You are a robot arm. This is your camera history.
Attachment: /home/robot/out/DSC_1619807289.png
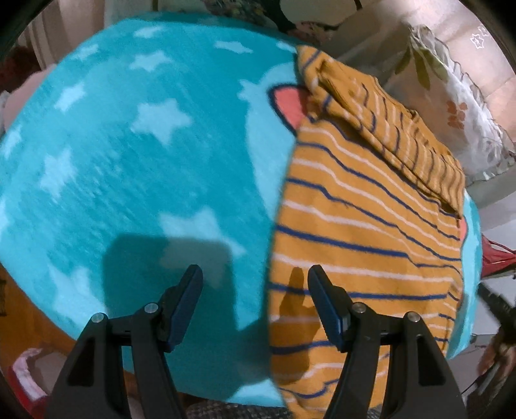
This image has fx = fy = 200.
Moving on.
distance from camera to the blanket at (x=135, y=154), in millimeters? The depth of the blanket at (x=135, y=154) is 126 mm.
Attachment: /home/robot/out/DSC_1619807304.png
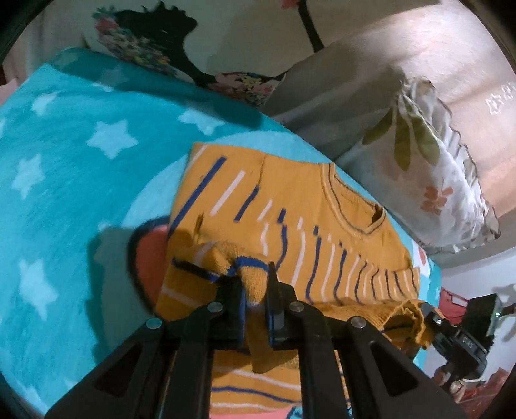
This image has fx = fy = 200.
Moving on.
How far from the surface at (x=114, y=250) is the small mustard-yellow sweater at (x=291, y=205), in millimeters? The real-world distance between the small mustard-yellow sweater at (x=291, y=205) and the surface at (x=114, y=250) is approximately 169 mm.
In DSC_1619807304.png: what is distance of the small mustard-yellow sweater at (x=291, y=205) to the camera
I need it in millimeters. The range from the camera to the small mustard-yellow sweater at (x=291, y=205) is 201 mm.
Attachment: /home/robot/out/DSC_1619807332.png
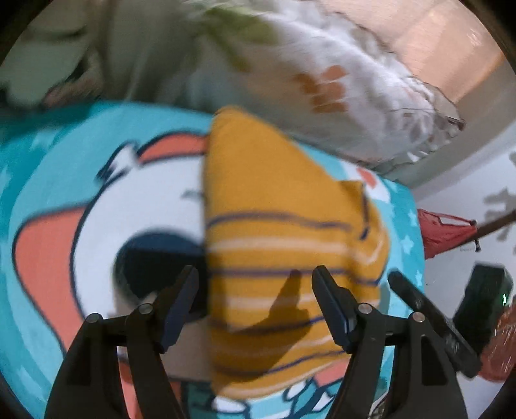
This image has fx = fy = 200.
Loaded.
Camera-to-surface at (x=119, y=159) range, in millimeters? Looking through the camera, the surface at (x=119, y=159) is about 172 mm away.
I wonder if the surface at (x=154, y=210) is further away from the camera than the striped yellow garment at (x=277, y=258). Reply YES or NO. YES
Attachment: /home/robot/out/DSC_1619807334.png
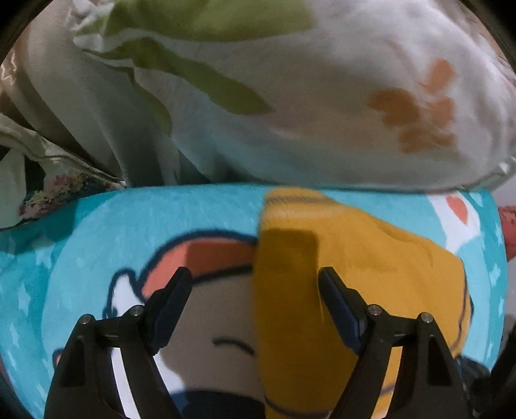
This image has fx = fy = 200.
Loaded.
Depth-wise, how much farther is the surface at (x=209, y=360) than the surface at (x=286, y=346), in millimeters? Taking the surface at (x=286, y=346) as the reference, the surface at (x=209, y=360) is farther away by 22 mm.
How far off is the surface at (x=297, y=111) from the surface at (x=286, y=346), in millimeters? distance from the surface at (x=286, y=346) to the surface at (x=297, y=111) is roughly 127 mm
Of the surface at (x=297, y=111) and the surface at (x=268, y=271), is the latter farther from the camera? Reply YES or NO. YES
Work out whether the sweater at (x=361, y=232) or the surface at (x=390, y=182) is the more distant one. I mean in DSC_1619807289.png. Out of the sweater at (x=361, y=232) and the surface at (x=390, y=182), the one further from the camera is the surface at (x=390, y=182).
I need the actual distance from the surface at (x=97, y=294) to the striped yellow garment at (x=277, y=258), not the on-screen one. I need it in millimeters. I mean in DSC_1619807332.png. The surface at (x=97, y=294) and the striped yellow garment at (x=277, y=258) are 159 mm apart.
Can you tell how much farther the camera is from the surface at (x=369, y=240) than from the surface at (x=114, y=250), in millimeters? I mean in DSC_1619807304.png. The difference in camera distance, the surface at (x=369, y=240) minus the surface at (x=114, y=250), is 129 mm.
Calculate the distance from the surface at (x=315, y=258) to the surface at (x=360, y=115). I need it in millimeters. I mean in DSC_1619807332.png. The actual distance between the surface at (x=315, y=258) and the surface at (x=360, y=115) is close to 216 mm.
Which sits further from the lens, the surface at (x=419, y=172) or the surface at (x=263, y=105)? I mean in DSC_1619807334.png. Seen from the camera, of the surface at (x=263, y=105) and the surface at (x=419, y=172) the further one is the surface at (x=419, y=172).
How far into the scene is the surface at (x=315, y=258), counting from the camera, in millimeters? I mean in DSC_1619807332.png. The distance between the lens and the surface at (x=315, y=258) is 156 mm.
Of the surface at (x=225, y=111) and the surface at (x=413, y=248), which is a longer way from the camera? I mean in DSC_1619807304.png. Of the surface at (x=225, y=111) and the surface at (x=413, y=248), the one farther from the camera is the surface at (x=413, y=248).
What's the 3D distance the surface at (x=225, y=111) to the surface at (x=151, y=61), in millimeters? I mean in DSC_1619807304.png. The actual distance between the surface at (x=225, y=111) and the surface at (x=151, y=61) is close to 113 mm.
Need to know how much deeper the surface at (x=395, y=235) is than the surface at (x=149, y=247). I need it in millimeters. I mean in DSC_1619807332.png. From the camera, the surface at (x=395, y=235) is more distant than the surface at (x=149, y=247) by 170 mm.
